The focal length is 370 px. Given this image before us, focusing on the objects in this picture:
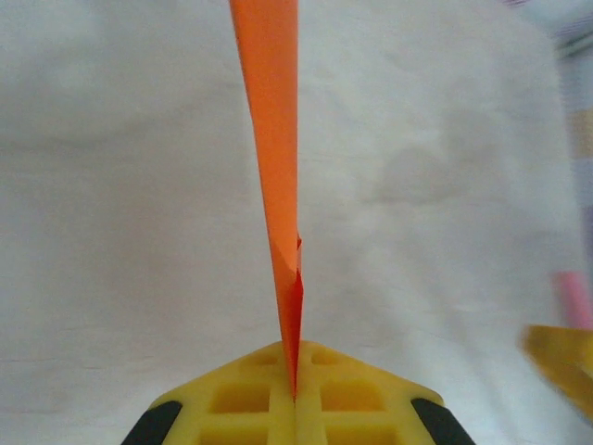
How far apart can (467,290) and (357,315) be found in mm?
152

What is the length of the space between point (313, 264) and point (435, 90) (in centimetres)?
26.2

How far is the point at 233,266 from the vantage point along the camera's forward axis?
252 millimetres

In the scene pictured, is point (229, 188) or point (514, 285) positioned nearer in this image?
point (229, 188)

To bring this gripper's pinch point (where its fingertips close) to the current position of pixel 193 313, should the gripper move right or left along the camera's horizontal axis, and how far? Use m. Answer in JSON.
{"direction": "left", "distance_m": 0.064}

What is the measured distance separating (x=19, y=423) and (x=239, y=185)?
0.595 feet

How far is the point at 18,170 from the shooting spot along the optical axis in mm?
197

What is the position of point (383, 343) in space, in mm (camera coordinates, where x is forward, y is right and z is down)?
(309, 78, 102)

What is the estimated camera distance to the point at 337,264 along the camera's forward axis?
297 mm

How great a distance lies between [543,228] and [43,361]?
0.556 m

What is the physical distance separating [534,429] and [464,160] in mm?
309

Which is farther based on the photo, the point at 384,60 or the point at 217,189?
the point at 384,60

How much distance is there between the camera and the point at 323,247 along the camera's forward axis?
29.3cm

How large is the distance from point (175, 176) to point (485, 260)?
1.122 feet

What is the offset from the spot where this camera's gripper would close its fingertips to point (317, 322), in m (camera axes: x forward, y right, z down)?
(0.186, 0.019, 0.040)

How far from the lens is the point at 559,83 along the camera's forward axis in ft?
1.910

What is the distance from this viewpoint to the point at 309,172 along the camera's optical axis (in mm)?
298

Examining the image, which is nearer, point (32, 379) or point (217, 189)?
point (32, 379)

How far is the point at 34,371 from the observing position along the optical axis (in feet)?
0.614

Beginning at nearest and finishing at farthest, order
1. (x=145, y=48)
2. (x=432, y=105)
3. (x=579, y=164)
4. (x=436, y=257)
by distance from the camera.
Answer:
(x=145, y=48) < (x=436, y=257) < (x=432, y=105) < (x=579, y=164)

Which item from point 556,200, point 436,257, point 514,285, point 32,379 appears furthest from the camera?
point 556,200

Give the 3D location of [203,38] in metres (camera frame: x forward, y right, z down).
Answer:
(0.268, -0.065, -0.137)

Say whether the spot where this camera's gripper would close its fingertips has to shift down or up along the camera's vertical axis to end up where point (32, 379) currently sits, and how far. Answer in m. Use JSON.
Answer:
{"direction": "down", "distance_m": 0.045}

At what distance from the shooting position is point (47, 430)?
0.186 meters

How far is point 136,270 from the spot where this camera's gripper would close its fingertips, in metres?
0.159

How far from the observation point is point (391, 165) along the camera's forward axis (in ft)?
1.146

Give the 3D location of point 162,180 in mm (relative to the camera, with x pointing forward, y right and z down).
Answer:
(236, -84, -28)
